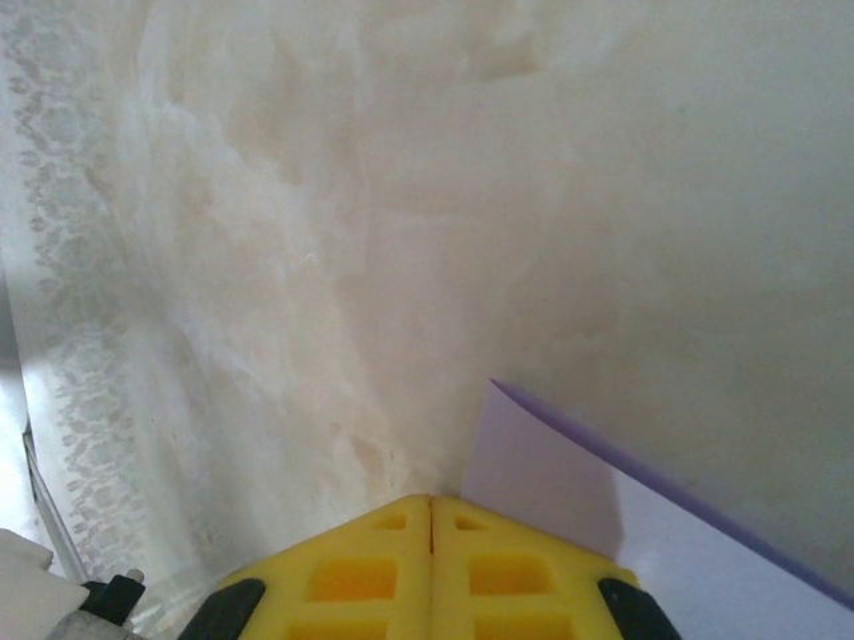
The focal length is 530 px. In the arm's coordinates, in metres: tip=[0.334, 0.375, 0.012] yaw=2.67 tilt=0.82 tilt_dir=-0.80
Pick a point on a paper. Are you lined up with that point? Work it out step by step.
Paper: at (561, 487)
Where the gripper would land if lowered straight down: (440, 518)
Gap right in the picture ≈ 0.024 m
Gap up in the picture ≈ 0.016 m
Picture right, in the arm's axes = (cos(yaw), sin(yaw)) = (cos(2.67), sin(2.67)) = (-0.891, 0.454)
Picture up, in the arm's axes = (-sin(yaw), cos(yaw)) = (-0.454, -0.891)
Move = gap right * picture right + gap up * picture up = 0.024 * (-0.891, 0.454) + 0.016 * (-0.454, -0.891) = (-0.029, -0.003) m
Target = tip + move = (0.334, 0.375) + (-0.029, -0.003) = (0.305, 0.372) m
Distance to move = sqrt((-0.029)^2 + (-0.003)^2) = 0.029 m
Lined up (within 0.02 m)? 0.029 >= 0.02, so no
